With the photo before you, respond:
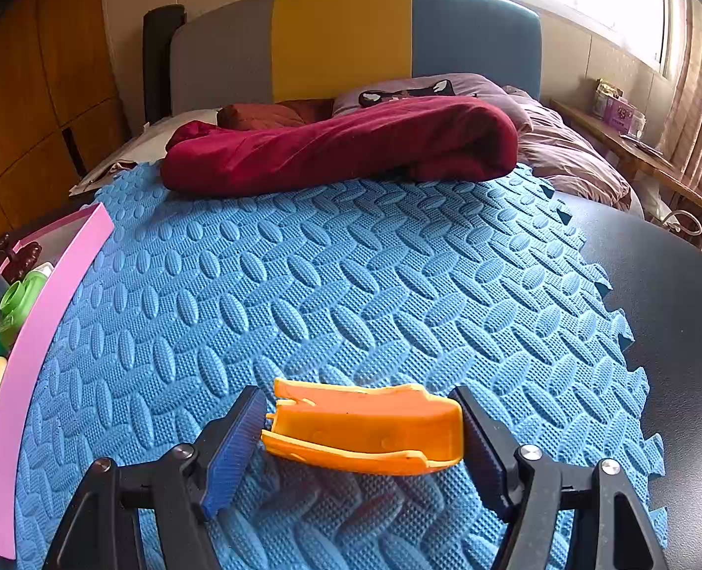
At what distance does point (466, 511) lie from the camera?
0.084m

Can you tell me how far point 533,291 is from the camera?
0.160m

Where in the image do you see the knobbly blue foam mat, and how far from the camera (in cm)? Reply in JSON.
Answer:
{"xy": [362, 270], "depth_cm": 17.1}

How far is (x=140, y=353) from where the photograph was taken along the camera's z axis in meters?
0.134

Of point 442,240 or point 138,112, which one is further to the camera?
point 138,112

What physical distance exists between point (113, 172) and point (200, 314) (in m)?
0.505

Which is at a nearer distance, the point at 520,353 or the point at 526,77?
the point at 520,353

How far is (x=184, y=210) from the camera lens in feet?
0.751

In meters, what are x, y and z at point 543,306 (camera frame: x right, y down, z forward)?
(0.112, 0.011, 0.152)

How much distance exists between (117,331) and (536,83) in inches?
39.13

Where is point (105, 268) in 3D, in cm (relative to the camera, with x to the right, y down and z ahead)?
(-19.8, -1.8, 18.6)

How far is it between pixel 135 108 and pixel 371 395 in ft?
5.183

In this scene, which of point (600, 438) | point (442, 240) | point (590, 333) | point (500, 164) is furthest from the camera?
point (500, 164)

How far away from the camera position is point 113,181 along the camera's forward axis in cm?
31.9

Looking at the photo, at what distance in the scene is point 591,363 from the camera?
0.408 feet

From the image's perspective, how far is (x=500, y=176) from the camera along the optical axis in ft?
0.733

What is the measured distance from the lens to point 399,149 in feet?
0.689

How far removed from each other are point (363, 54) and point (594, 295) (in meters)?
0.778
